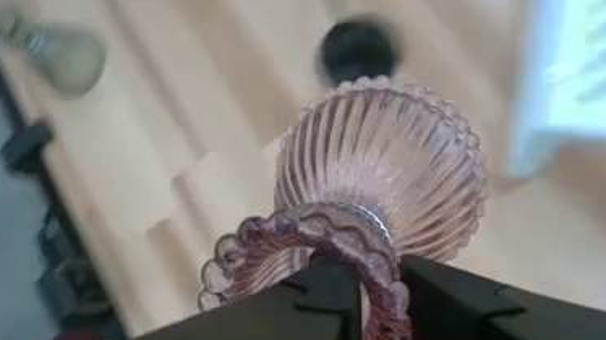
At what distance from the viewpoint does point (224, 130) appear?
478 millimetres

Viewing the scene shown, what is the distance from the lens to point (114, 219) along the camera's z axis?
19.40 inches

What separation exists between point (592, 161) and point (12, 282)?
5.502 ft

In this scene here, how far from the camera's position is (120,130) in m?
0.51

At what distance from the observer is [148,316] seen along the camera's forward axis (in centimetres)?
46.2

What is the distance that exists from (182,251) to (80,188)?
128 millimetres

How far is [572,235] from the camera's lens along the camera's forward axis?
376 mm

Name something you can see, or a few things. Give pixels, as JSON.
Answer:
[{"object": "pink glass candle stick holder", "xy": [384, 170]}]

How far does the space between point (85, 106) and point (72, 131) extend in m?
0.03

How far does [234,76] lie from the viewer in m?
0.49

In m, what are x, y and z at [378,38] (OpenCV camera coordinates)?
(0.063, -0.110, 0.440)

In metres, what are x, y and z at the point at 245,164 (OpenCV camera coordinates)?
(-0.049, -0.004, 0.464)

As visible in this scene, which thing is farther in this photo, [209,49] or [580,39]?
[209,49]

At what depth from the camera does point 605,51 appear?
24.8 centimetres

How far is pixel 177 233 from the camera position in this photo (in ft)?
1.54

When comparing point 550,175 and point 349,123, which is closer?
point 349,123

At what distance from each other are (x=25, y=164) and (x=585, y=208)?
51.2 centimetres
